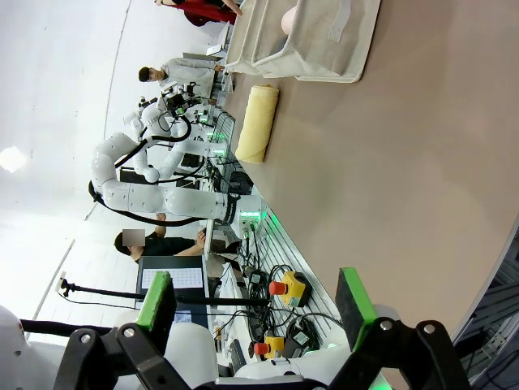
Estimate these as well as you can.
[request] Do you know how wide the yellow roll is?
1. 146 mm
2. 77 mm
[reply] 2
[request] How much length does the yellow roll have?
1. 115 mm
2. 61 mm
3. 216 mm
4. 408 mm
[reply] 3
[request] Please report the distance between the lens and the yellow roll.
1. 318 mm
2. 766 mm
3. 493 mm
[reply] 2
